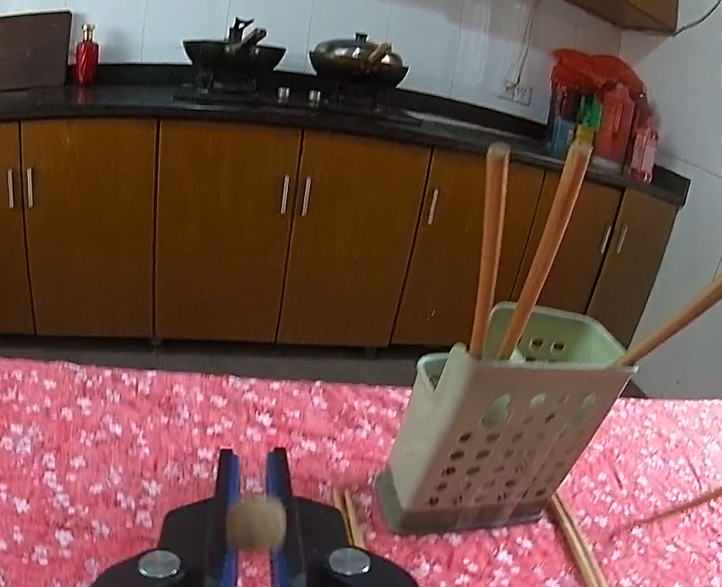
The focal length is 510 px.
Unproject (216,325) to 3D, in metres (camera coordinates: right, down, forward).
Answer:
(-0.439, 0.097, 1.498)

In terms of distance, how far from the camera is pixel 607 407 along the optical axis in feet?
0.974

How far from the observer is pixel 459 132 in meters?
1.597

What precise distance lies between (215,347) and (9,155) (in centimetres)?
88.0

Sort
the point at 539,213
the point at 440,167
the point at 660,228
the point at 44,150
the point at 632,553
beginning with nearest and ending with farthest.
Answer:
the point at 632,553 → the point at 44,150 → the point at 440,167 → the point at 539,213 → the point at 660,228

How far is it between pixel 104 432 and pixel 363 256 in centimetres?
123.6

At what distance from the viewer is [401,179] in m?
1.444

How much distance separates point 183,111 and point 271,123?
9.14 inches

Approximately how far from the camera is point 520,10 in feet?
6.068

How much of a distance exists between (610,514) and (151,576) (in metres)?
0.415

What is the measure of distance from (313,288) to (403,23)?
111.3 cm

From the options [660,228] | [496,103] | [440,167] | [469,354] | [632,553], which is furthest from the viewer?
[496,103]

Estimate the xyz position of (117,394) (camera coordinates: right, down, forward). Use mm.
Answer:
(-193, 80, 364)

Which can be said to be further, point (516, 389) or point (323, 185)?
point (323, 185)

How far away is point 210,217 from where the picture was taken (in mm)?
1337

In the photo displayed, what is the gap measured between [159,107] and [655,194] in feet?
5.778

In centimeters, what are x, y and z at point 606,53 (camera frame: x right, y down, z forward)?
(122.6, -114.5, 202.1)

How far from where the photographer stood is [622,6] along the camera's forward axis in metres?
1.630

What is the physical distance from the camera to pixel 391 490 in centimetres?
32.3

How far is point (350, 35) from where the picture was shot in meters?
1.739

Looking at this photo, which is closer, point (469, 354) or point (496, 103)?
point (469, 354)

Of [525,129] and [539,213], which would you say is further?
[525,129]

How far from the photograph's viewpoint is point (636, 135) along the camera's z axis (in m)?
1.758
